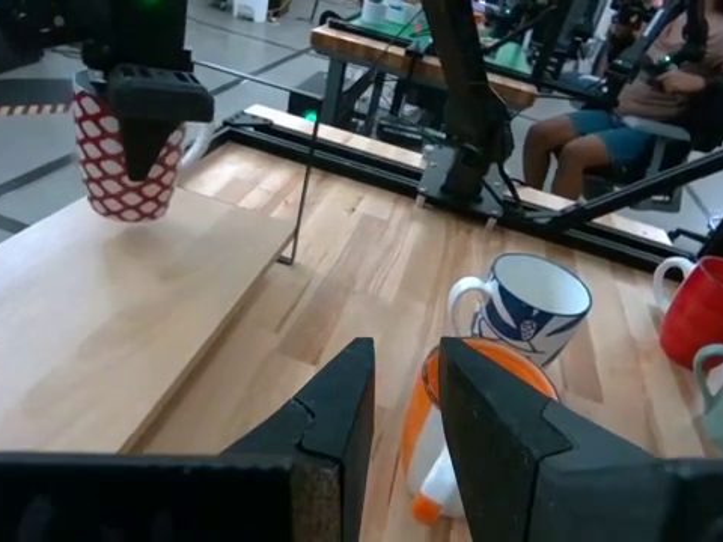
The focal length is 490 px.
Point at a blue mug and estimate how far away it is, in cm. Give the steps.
Location: (517, 315)
Edges: (458, 280), (577, 325)
Apparent size = sqrt((577 - 458)^2 + (325 - 280)^2) = 127 px
Actual size ≈ 9.9 cm
Distance = focal length * actual size / apparent size = 490 * 9.9 / 127 = 38.2 cm
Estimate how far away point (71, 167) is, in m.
2.13
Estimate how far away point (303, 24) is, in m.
5.27
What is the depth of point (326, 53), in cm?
162.6
